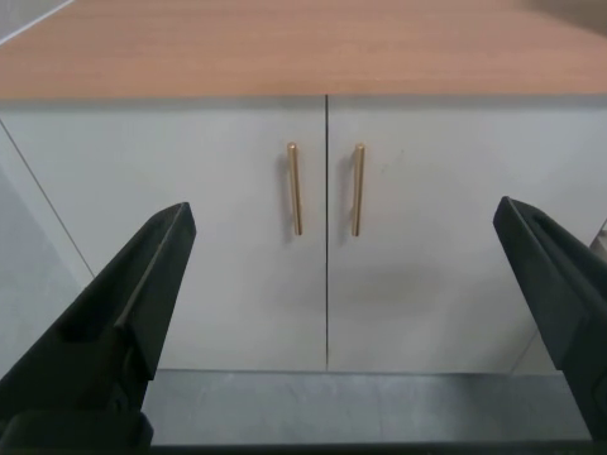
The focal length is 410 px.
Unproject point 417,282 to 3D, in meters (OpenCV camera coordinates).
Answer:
(0.193, 0.093, 0.694)

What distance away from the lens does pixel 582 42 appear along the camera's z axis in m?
0.528

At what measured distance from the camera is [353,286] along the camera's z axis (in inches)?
27.85

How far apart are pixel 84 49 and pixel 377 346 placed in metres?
0.717

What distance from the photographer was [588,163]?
512 millimetres

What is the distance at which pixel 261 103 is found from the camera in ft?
1.541

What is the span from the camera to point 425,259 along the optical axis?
651mm

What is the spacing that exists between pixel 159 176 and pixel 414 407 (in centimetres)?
80.4

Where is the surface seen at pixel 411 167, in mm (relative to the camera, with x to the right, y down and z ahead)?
(137, -77, 526)

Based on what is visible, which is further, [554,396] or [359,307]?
[554,396]

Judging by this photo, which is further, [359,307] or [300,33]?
[359,307]

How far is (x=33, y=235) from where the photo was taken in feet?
2.063

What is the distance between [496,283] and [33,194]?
0.728 meters

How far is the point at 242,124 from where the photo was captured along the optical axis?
492 millimetres

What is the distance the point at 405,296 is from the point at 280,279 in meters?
0.221

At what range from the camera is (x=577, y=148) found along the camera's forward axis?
497 millimetres

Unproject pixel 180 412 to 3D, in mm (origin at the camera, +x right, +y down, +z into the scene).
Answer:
(-300, 450, 1005)

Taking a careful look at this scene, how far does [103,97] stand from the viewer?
1.533ft

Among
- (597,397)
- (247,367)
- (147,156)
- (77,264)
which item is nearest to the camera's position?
(597,397)

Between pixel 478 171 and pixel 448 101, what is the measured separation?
116mm

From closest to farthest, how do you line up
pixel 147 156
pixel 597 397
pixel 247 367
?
pixel 597 397 → pixel 147 156 → pixel 247 367

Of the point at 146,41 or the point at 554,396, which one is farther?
the point at 554,396

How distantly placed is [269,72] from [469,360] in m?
0.736
